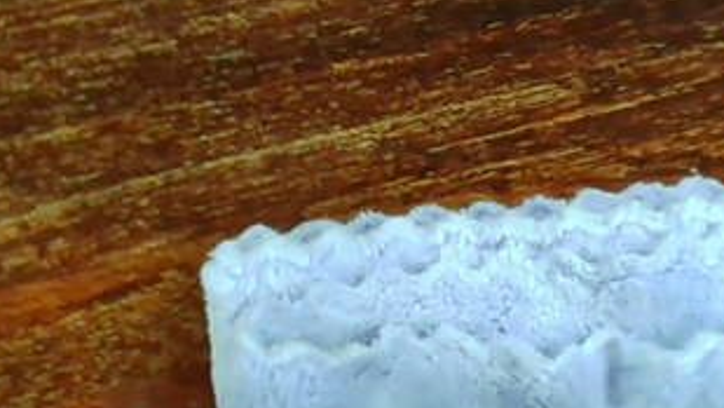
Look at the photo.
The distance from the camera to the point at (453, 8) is 27.2cm.
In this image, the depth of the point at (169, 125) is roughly 27.2cm.
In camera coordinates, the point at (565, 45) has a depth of 27.3cm.
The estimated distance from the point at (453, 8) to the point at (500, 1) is 1.2cm.
